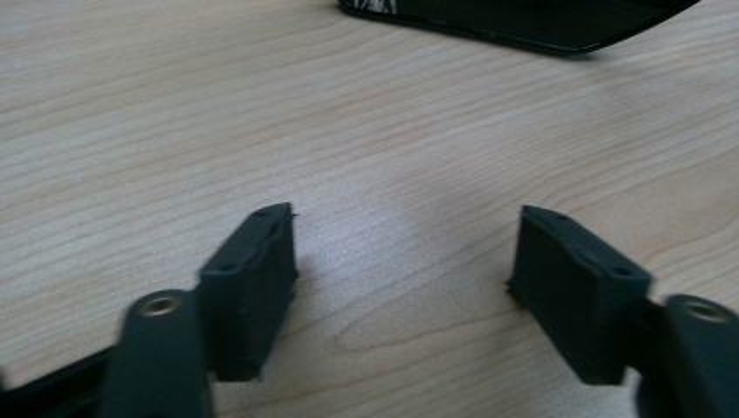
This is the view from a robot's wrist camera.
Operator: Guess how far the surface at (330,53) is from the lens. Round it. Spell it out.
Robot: Fifteen centimetres
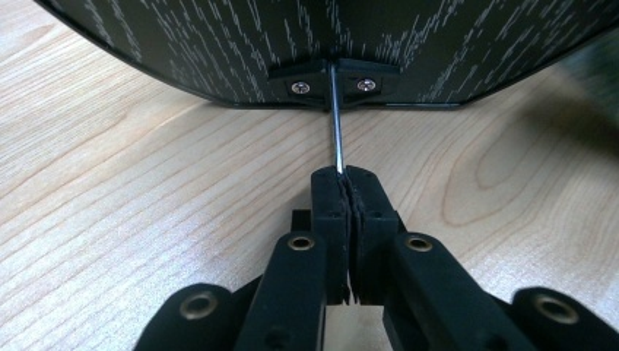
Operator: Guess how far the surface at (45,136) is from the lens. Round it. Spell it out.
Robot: Thirteen centimetres
